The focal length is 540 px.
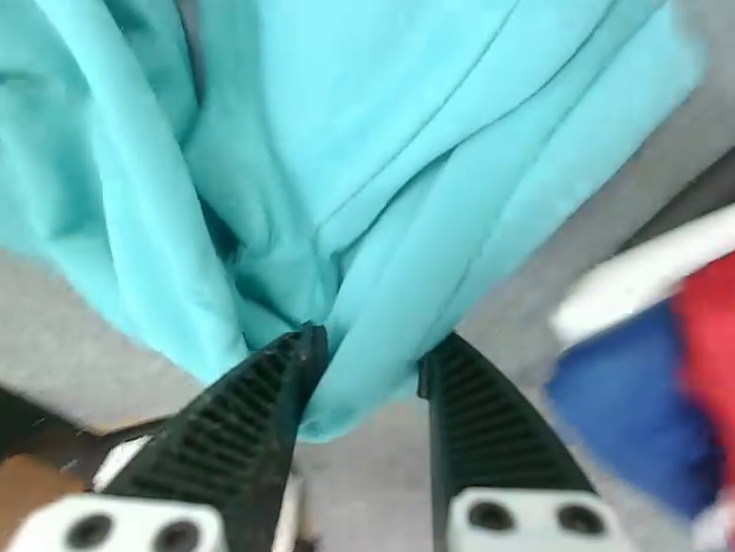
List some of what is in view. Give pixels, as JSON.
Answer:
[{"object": "teal shirt", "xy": [379, 157]}]

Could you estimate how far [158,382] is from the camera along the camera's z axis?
0.823ft

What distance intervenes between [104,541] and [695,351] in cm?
14.3

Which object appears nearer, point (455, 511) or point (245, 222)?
point (455, 511)

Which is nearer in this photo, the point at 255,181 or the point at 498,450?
the point at 498,450

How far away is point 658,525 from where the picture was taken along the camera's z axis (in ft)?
0.932

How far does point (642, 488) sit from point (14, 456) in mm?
274

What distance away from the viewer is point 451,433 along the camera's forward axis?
97mm

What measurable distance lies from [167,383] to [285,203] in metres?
0.132

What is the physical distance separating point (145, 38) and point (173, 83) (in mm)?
14

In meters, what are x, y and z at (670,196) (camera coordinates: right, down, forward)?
(0.104, -0.027, 0.187)

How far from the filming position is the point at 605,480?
0.882 ft

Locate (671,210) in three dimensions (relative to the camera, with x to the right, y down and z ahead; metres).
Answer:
(0.103, -0.022, 0.184)

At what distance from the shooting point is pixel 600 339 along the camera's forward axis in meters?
0.159

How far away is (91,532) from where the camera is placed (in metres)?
0.074

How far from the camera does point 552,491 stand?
83mm

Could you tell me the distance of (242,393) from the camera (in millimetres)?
107

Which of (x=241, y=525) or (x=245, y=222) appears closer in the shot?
(x=241, y=525)
